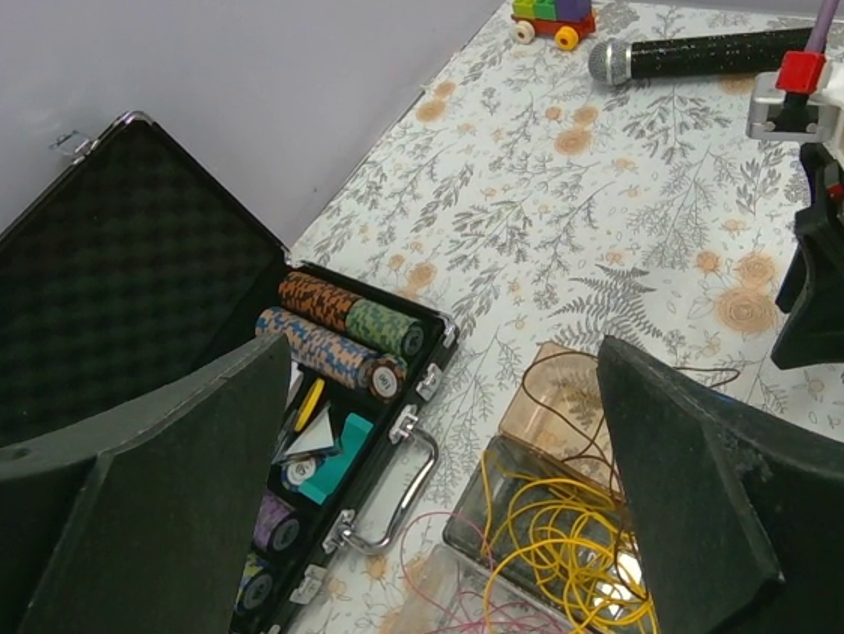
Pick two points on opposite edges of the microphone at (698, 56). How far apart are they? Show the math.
True size ≈ 19.7 cm
Endpoints: (589, 63), (788, 51)
Size in the image = √((788 − 589)² + (63 − 51)²) = 199 px
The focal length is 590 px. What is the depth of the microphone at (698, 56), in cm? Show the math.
Distance from the camera = focal length × true size / size in the image = 590 × 19.7 / 199 = 58.4 cm
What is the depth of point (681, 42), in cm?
62.2
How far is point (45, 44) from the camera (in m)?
0.462
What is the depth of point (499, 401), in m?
0.503
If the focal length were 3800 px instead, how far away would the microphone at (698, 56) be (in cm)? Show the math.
Distance from the camera = focal length × true size / size in the image = 3800 × 19.7 / 199 = 376.2 cm
